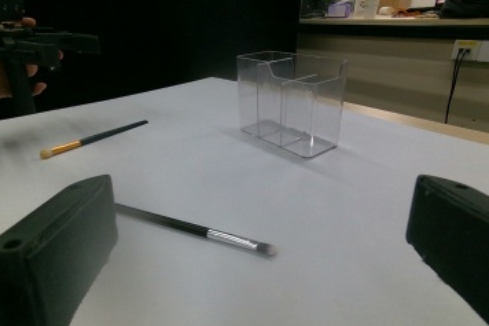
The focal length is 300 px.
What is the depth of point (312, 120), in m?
0.313
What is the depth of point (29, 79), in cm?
40.5
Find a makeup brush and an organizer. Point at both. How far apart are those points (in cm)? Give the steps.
Makeup brush: pixel (52, 151), depth ≈ 37.1 cm
Organizer: pixel (290, 84), depth ≈ 31.4 cm
Gap in the image plane ≈ 29.4 cm
Depth gap = 37.1 - 31.4 = 5.7 cm
Distance = sqrt(gap in the image plane^2 + depth gap^2) = sqrt(29.4^2 + 5.7^2) = 29.9 cm
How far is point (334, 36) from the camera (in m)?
1.532
